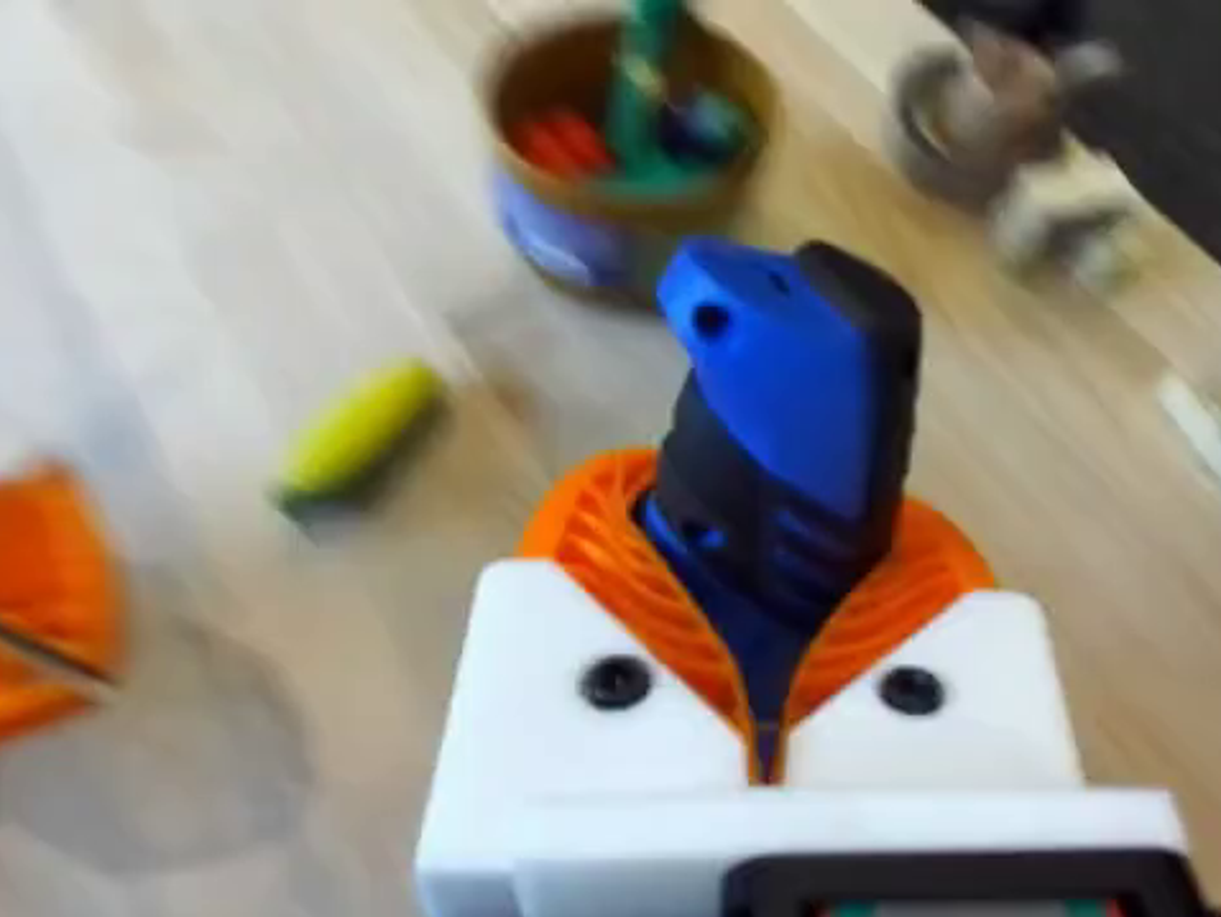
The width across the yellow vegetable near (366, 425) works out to thirty-three millimetres.
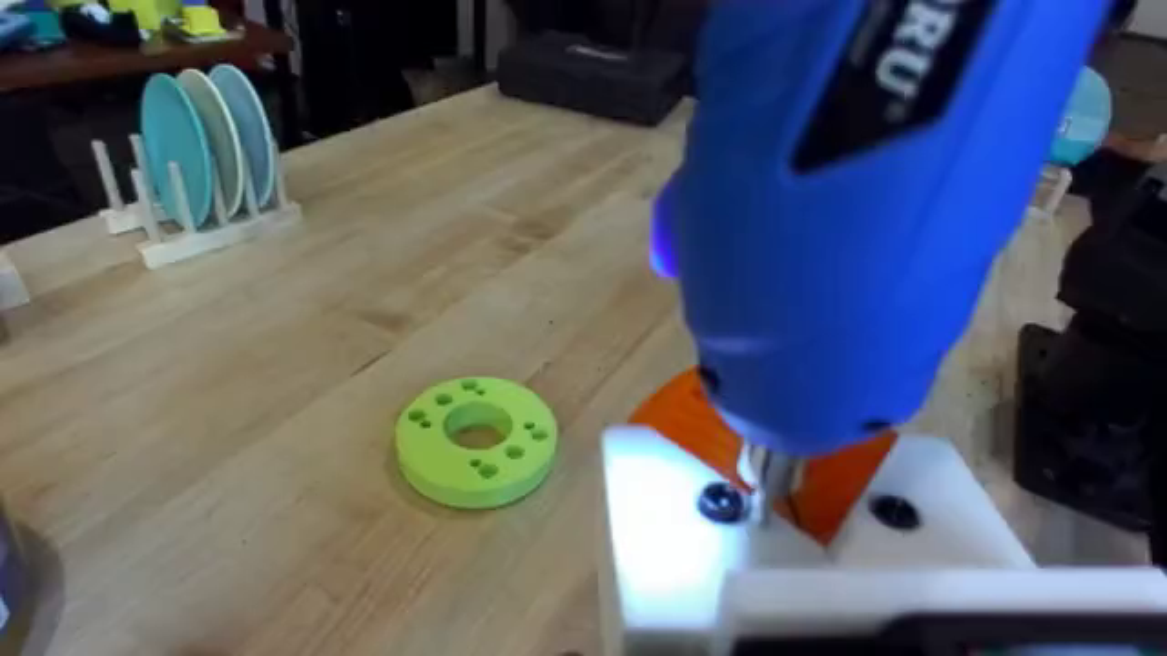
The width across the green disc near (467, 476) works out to eighty-six millimetres.
